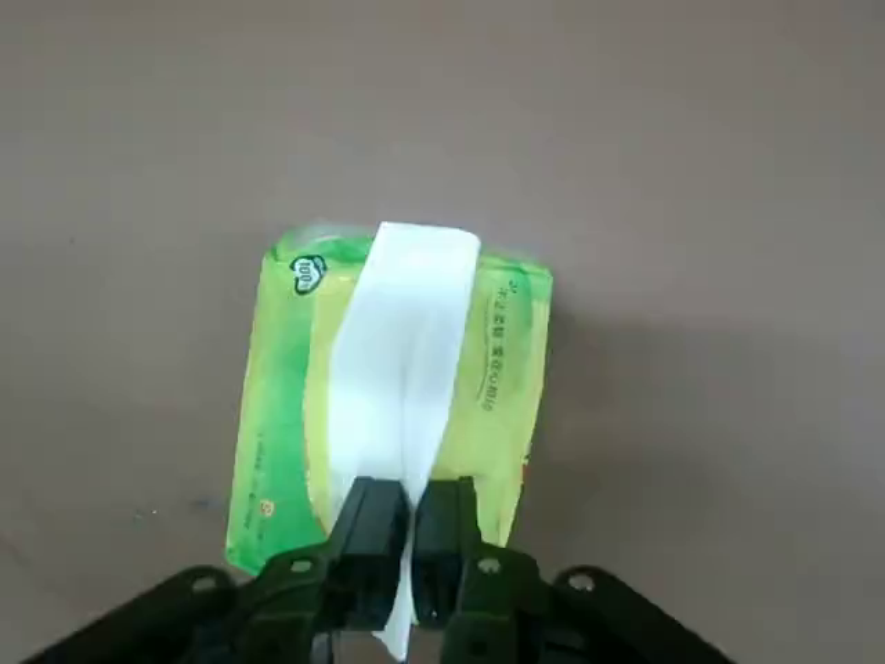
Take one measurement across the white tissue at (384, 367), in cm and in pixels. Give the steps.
Real size ≈ 4.1 cm
Endpoints: (330, 357), (452, 380)
Size in pixels = sqrt((452 - 330)^2 + (380 - 357)^2) = 124 px
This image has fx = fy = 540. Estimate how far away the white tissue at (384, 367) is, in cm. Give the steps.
Distance = focal length * real size / size in pixels = 540 * 4.1 / 124 = 17.9 cm
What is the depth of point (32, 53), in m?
0.239
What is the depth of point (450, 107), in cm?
22.9
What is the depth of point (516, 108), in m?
0.227
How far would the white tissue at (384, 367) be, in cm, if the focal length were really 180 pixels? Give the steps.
Distance = focal length * real size / size in pixels = 180 * 4.1 / 124 = 6.0 cm
